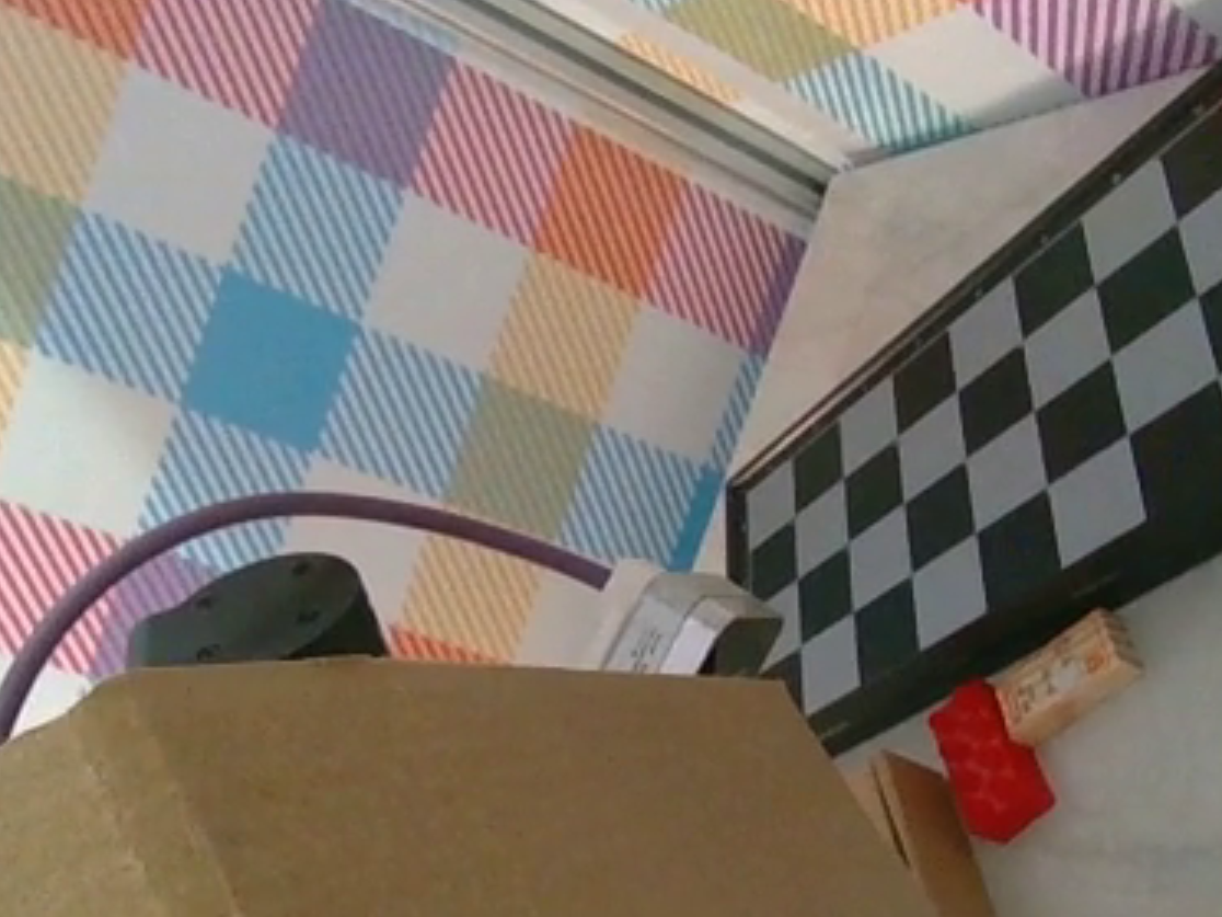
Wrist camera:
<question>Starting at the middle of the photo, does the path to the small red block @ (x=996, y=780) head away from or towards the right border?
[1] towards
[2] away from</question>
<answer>[1]</answer>
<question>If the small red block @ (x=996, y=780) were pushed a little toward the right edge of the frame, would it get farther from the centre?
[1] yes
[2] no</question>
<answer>[1]</answer>
